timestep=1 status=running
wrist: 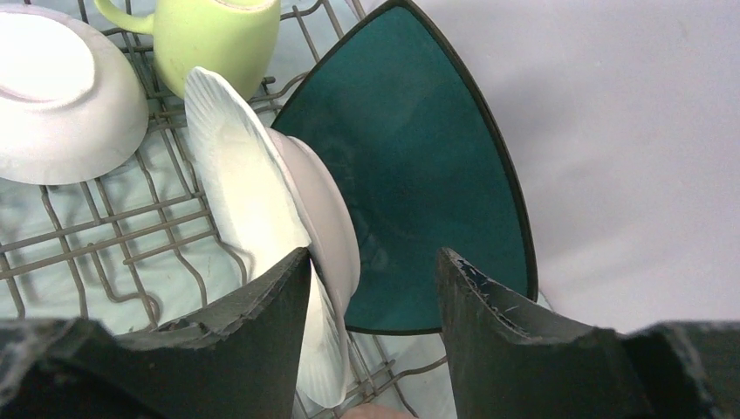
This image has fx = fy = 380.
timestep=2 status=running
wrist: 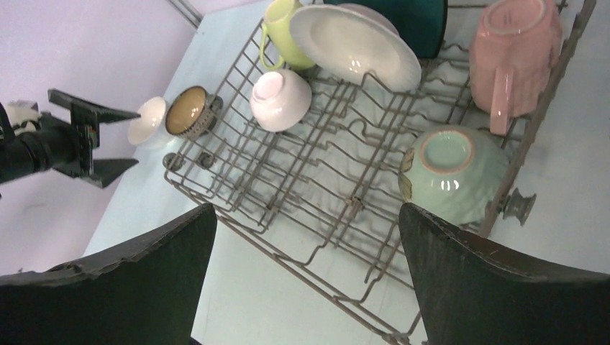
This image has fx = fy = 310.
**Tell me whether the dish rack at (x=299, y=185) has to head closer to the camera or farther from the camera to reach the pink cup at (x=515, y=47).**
Closer

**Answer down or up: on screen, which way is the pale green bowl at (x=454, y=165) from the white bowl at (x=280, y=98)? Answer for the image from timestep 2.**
Down

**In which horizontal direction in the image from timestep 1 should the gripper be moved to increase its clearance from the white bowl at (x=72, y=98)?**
Right

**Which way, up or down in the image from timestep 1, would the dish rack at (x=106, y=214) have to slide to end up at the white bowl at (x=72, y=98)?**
Up

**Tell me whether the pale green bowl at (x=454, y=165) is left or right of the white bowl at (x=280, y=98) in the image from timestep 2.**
Right

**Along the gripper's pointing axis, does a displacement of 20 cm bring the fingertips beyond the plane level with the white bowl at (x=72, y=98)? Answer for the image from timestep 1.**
Yes

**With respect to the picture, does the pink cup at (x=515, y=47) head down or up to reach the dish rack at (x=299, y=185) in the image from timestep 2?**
Down

